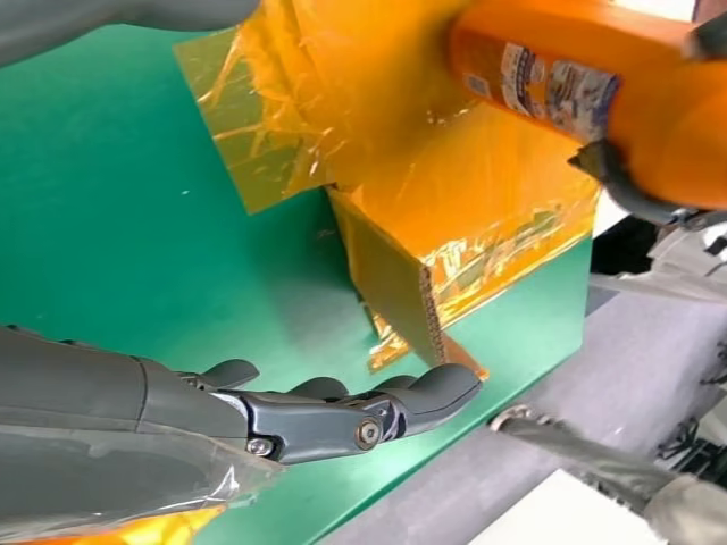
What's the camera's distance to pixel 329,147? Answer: 27.7cm
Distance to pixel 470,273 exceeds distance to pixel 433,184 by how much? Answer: 5.6cm
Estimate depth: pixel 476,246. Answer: 37.3cm
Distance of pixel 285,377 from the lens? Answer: 32.9cm
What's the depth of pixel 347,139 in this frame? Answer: 28.0cm
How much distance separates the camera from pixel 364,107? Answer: 27.7cm
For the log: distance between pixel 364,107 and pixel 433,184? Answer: 7.5cm
